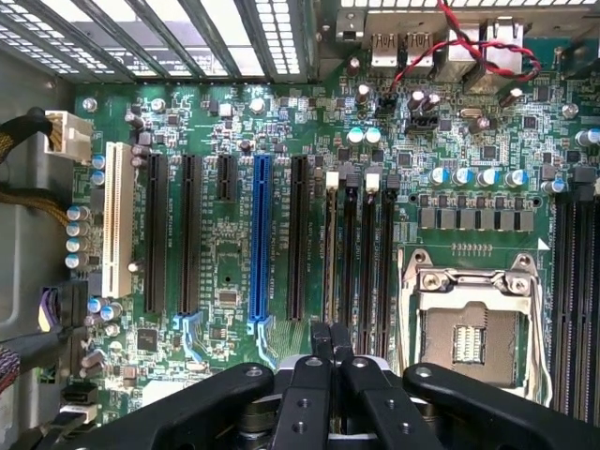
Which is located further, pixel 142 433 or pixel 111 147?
pixel 111 147

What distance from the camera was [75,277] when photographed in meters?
0.21

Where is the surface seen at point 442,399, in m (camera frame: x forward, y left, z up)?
(0.095, -0.037, -0.044)

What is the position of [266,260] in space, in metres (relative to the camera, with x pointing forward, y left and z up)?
(0.203, 0.018, -0.017)

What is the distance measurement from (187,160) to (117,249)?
6.2 centimetres

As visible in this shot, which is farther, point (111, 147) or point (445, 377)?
point (111, 147)

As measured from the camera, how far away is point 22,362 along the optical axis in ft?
0.48

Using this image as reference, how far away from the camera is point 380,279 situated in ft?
0.66

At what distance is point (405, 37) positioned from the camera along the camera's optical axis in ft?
0.62

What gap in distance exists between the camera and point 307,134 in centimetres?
20.7

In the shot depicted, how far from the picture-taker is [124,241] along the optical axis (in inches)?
8.02

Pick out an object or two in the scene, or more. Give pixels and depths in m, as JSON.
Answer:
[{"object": "green motherboard", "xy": [225, 281], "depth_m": 0.210}]

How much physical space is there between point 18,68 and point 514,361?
301mm

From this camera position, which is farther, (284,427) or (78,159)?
(78,159)

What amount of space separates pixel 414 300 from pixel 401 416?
0.13 metres

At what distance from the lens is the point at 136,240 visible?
8.36 inches

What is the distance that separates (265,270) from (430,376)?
0.11m

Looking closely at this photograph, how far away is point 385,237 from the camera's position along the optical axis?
199mm
